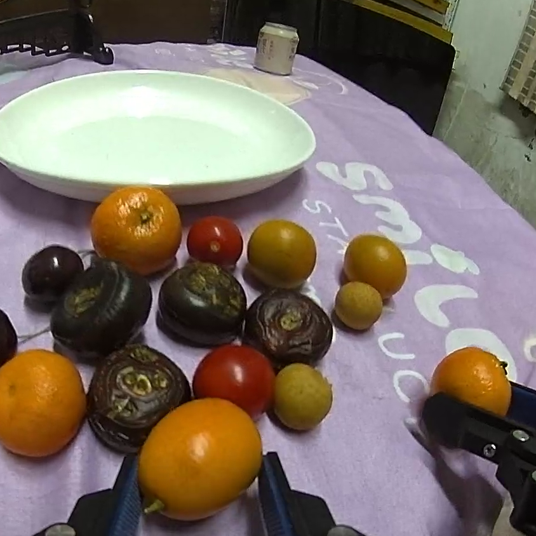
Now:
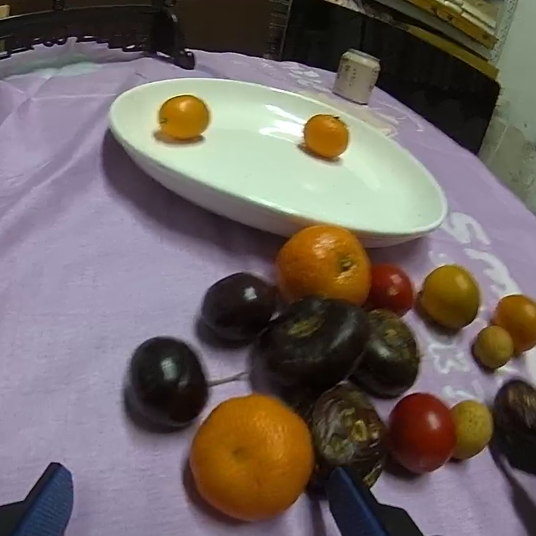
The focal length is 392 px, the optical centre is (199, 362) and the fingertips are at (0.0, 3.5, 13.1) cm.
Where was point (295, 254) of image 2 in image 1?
[98, 218]
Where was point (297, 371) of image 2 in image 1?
[74, 332]
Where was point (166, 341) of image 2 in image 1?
out of view
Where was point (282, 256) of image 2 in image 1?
[92, 222]
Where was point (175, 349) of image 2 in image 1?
out of view
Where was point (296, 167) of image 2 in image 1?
[164, 141]
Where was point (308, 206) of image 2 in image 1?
[161, 174]
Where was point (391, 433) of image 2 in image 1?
[194, 385]
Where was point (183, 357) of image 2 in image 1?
out of view
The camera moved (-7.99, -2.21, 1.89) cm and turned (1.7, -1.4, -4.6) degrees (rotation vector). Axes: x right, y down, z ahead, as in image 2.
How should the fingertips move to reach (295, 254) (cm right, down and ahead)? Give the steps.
Same point in image 1: (98, 218)
Lens distortion: noticeable, but triangulation still works here
Without the rotation = (98, 218) rotated by (-1.7, 1.4, 4.6) degrees = (120, 225)
Parallax in x = 120 - 295 = -175 px
Pixels from centre = 120 - 199 = -79 px
Depth = (focal length * move right - pixels from centre * move ahead) / parallax = (392 * (-7.99) - (-79) * 1.89) / (-175) = (-3132.08 - (-149.31)) / (-175) = -2982.77 / (-175) = 17.0 cm
Right of the camera: about 4.4 cm
Down from the camera: about -4.9 cm
From the fingertips = (right, down, depth) - fingertips = (4.4, -4.9, 17.0) - (0.0, 3.5, 13.1) = (4.4, -8.4, 3.9) cm
Would the fingertips close on that exact spot? no
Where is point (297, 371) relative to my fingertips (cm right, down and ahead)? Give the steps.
Same point in image 1: (74, 332)
Lens distortion: small
Without the rotation = (74, 332) rotated by (-1.7, 1.4, 4.6) degrees = (87, 334)
Parallax in x = 87 - 297 = -210 px
Pixels from centre = 87 - 199 = -112 px
Depth = (focal length * move right - pixels from centre * move ahead) / parallax = (392 * (-7.99) - (-112) * 1.89) / (-210) = (-3132.08 - (-211.68)) / (-210) = -2920.4 / (-210) = 13.9 cm
Right of the camera = (x - centre x) * depth / focal length = (297 - 199) * 13.9 / 392 = 3.5 cm
Down from the camera = (y - centre y) * depth / focal length = (371 - 362) * 13.9 / 392 = 0.3 cm
From the fingertips = (right, down, depth) - fingertips = (3.5, 0.3, 13.9) - (0.0, 3.5, 13.1) = (3.5, -3.2, 0.8) cm
Would the fingertips close on that exact spot? no
